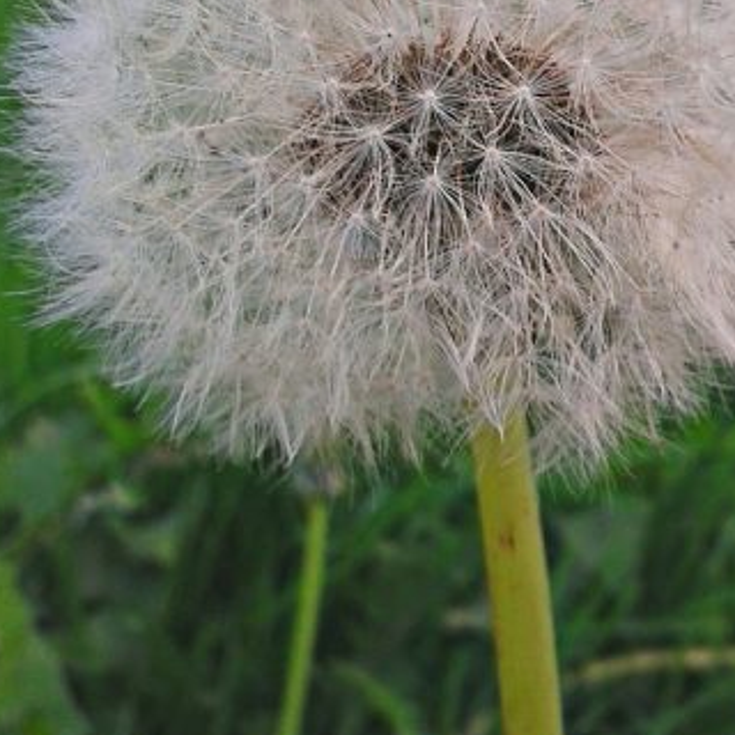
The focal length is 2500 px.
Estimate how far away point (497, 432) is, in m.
0.137
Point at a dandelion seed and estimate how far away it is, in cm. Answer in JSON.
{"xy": [437, 109], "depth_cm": 14.7}
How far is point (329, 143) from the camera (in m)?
0.145
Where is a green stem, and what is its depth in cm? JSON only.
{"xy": [520, 625], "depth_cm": 13.8}
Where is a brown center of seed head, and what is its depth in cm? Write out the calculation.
Location: (449, 136)
Edges: (292, 143), (596, 129)
Span in the image = sqrt((596 - 292)^2 + (143 - 129)^2) = 304 px
Real span ≈ 1.8 cm
Distance from the camera = focal length * real span / span in the image = 2500 * 1.8 / 304 = 14.8 cm
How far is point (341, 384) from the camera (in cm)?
14.0
